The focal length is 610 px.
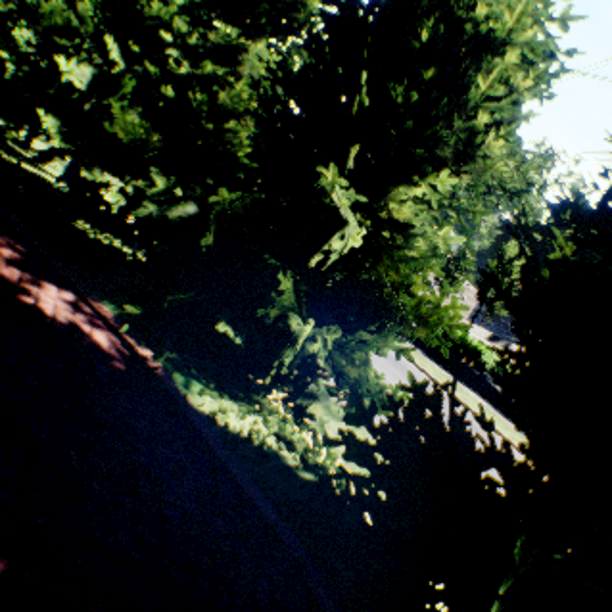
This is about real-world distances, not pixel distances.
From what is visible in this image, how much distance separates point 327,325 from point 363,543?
383cm

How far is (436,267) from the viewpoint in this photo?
7194 mm

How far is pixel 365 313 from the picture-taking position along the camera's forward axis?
8.65m

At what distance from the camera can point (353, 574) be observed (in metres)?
5.52

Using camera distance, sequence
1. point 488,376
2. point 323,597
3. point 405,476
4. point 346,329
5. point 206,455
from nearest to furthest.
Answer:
point 405,476, point 323,597, point 206,455, point 346,329, point 488,376

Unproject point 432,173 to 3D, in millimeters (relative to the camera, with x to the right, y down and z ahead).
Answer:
(1776, -1829, 8228)

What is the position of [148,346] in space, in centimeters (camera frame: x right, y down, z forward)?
(-176, 46, 758)

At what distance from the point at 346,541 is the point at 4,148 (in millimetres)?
15205

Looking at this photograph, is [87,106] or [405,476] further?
[87,106]

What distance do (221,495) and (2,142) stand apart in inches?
645

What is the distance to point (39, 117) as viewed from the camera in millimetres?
16571

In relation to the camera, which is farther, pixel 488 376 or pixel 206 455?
pixel 488 376

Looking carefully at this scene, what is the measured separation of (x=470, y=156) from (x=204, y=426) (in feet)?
15.5

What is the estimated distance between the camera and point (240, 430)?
686 centimetres

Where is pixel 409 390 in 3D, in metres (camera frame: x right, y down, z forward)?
(1.15, 0.90, 6.55)

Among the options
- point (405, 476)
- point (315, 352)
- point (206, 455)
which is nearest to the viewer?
point (405, 476)

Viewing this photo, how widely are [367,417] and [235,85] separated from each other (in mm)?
8093

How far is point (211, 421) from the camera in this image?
684 centimetres

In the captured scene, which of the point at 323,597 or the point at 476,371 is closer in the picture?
the point at 323,597

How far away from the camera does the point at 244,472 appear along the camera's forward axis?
6.11 metres

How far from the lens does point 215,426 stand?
22.3ft

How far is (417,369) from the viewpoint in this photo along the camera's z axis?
24.3m

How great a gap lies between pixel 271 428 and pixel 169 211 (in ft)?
9.50
